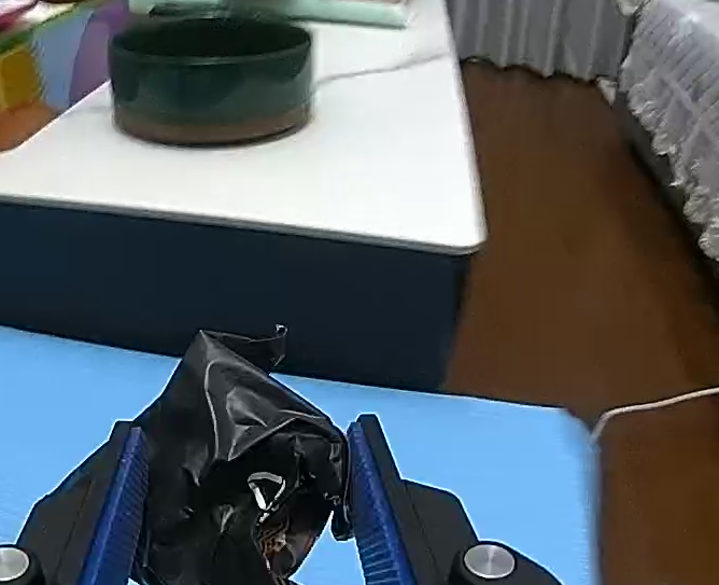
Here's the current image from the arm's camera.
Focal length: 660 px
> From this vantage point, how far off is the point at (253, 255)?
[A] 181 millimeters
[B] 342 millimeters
B
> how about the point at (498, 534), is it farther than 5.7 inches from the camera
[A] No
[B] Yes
B
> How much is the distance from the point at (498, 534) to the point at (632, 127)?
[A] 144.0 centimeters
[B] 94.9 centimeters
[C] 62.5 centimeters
A
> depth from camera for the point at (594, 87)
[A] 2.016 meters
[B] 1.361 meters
A
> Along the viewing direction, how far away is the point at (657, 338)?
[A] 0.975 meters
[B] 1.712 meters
A
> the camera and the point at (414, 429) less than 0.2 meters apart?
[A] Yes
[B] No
B
